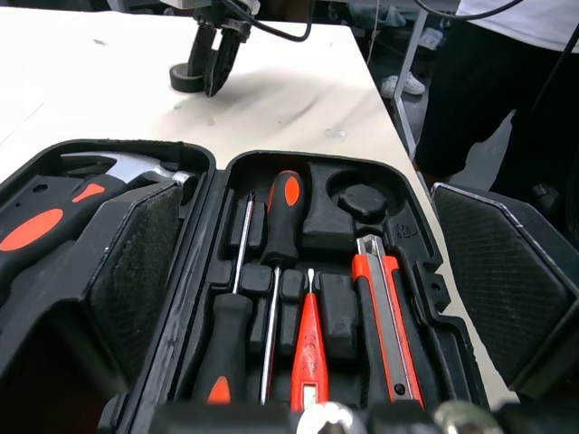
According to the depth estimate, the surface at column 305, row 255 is 238 mm from the camera.
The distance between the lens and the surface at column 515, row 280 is 66 mm.
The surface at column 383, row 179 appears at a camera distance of 287 mm.
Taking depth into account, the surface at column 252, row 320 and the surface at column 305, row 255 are 63 mm apart.
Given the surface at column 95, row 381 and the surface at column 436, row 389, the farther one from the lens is the surface at column 436, row 389.
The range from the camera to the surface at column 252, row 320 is 191 mm.
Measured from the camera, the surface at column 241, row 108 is 422 mm away.
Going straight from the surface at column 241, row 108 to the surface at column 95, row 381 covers 393 mm.
